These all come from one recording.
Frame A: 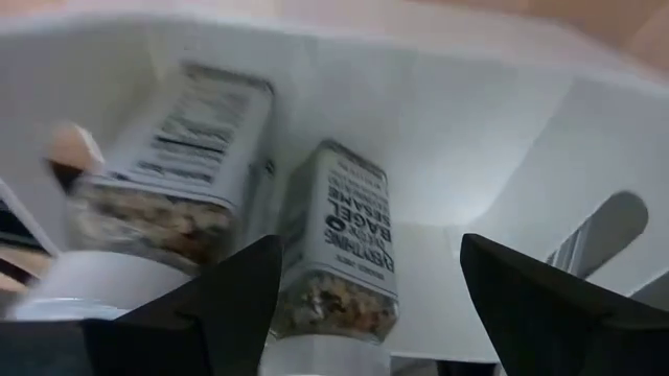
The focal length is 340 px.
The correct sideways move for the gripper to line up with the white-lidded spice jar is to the left.
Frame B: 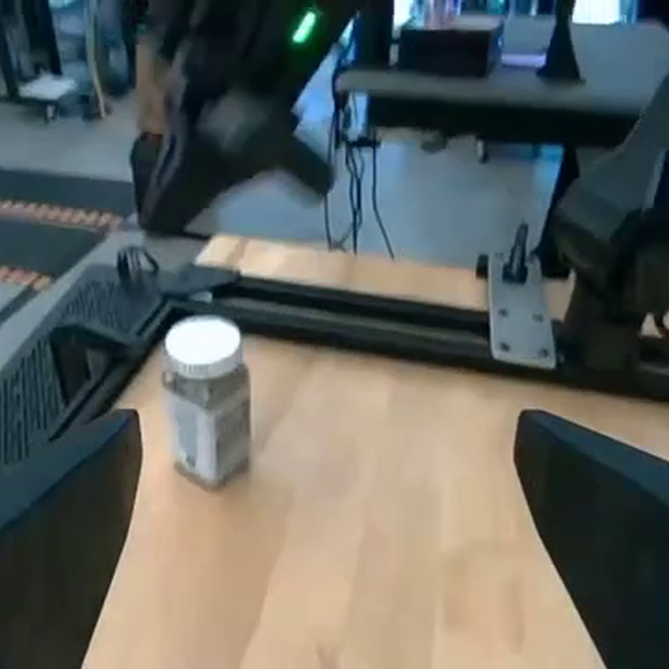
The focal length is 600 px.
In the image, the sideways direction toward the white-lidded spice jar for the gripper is left.
